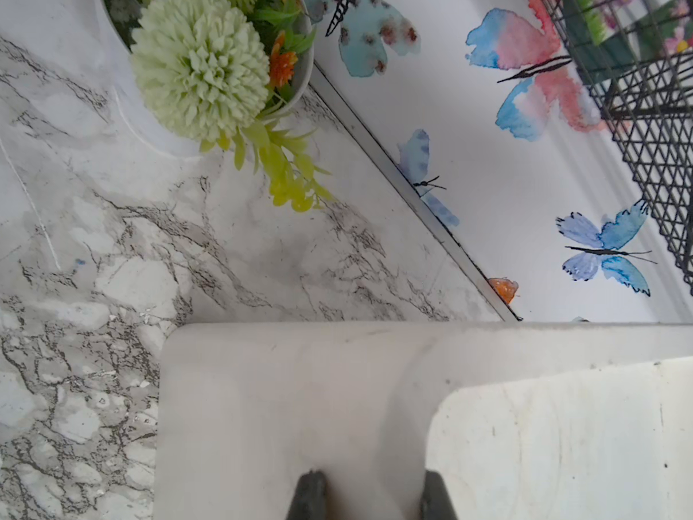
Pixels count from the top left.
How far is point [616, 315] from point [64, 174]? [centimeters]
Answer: Close to 61.8 cm.
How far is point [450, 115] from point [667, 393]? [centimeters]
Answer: Close to 29.3 cm.
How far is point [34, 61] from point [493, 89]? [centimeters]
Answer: Close to 36.6 cm.
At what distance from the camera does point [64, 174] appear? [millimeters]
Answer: 282 mm.
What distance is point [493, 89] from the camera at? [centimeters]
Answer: 36.2 cm or so.
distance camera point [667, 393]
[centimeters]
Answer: The depth is 21.4 cm.
